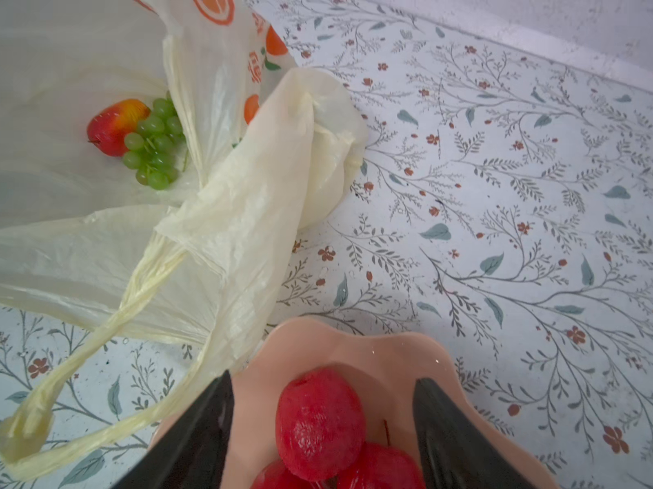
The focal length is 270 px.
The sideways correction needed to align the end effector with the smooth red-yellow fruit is 22.8cm to the left.
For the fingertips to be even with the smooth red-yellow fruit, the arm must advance 25.7cm.
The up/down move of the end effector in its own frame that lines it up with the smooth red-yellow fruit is 5.9cm up.
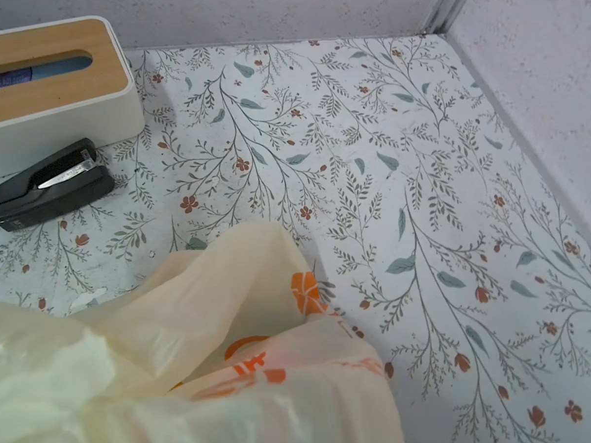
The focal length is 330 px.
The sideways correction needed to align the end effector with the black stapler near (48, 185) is 21.5cm to the left.
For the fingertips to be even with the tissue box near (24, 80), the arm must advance 28.9cm.
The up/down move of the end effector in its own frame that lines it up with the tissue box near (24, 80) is 5.3cm up.
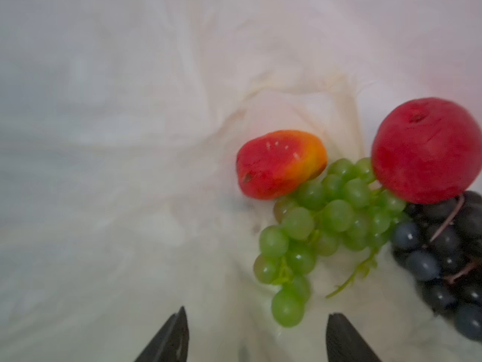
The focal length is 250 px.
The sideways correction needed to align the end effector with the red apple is 9.3cm to the right.
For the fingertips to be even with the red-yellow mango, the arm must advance 9.2cm.
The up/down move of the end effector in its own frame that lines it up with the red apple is 4.1cm up.
